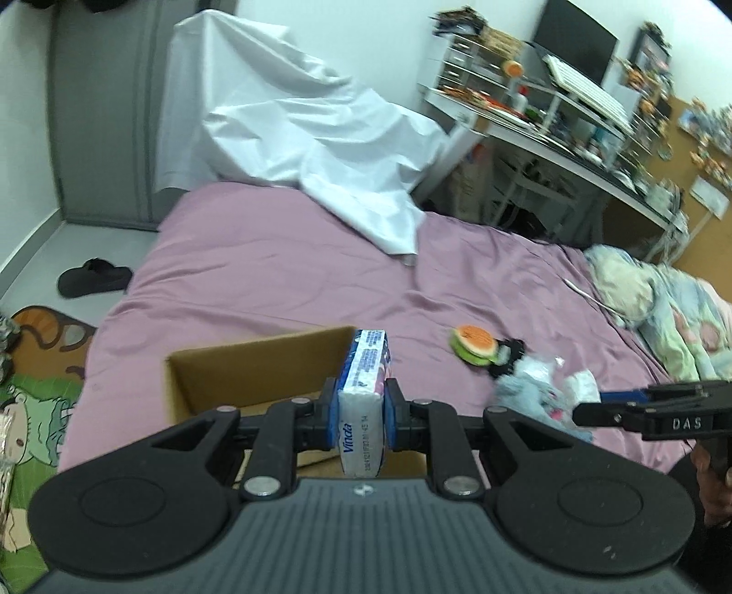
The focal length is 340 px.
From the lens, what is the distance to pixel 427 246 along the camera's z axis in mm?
564

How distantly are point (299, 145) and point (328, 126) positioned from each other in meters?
0.103

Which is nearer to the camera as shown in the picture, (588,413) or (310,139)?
(588,413)

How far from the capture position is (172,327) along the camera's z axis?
333 mm

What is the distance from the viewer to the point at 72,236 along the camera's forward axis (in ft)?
3.315

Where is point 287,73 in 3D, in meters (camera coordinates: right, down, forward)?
(-0.172, -0.541, 0.648)

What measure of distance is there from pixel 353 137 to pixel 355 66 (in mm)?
379

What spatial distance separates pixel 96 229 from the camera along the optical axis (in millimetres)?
1078

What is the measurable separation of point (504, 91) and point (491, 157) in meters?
0.222

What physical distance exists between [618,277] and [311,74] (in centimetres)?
86.1

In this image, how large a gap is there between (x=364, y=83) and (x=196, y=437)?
3.535ft

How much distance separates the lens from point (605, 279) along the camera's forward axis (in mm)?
618

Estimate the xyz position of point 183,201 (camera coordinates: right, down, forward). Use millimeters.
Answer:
(-319, -185, 528)

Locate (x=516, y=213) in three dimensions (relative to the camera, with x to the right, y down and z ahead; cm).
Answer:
(57.7, -34.2, 114.7)

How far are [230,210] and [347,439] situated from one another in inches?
19.35

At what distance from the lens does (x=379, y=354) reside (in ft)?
0.498

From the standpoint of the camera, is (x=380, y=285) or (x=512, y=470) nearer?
(x=512, y=470)

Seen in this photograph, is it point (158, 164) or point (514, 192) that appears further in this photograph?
point (514, 192)

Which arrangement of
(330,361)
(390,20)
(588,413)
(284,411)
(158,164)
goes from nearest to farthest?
(284,411), (588,413), (330,361), (158,164), (390,20)

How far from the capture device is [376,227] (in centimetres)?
55.2

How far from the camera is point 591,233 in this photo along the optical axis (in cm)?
125.8

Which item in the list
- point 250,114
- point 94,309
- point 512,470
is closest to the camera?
point 512,470

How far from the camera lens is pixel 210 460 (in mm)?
66
